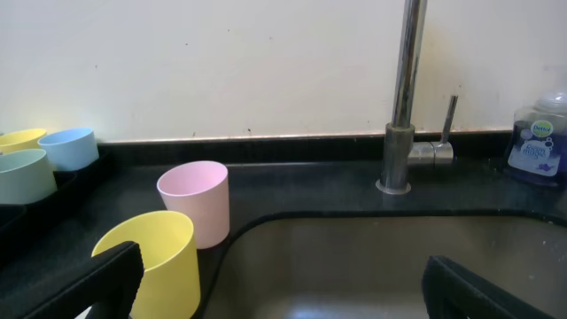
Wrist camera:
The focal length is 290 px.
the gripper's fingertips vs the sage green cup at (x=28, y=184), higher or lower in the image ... lower
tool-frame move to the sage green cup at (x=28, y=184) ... 33.9 cm left, 12.9 cm down, 24.4 cm forward
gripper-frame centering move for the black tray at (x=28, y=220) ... 31.2 cm left, 15.2 cm down
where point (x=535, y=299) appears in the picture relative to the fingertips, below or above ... below
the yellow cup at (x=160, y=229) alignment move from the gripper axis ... 11.6 cm left, 10.7 cm down
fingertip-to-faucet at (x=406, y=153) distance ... 33.2 cm
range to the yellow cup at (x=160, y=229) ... 27.0 cm
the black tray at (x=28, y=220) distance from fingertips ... 40.1 cm
